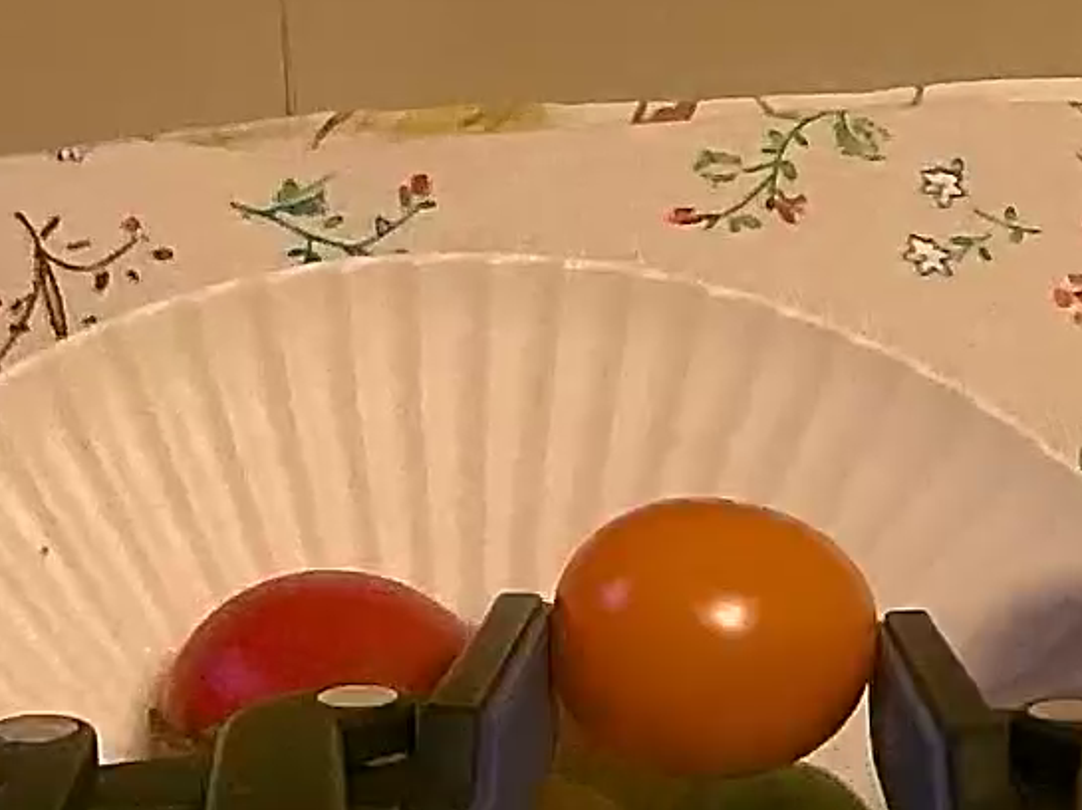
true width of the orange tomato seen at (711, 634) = 3.1 cm
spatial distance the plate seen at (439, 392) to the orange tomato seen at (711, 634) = 7.1 cm
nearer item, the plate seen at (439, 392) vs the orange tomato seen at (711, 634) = the orange tomato
